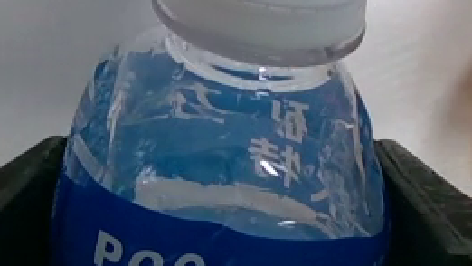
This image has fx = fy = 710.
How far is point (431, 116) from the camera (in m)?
0.237
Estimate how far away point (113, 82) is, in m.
0.114
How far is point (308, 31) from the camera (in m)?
0.103
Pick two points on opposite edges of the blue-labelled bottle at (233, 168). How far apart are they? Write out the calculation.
True size ≈ 5.2 cm
Opposite edges: (64, 167), (379, 169)
Size in the image = √((379 − 64)² + (169 − 167)²) = 315 px
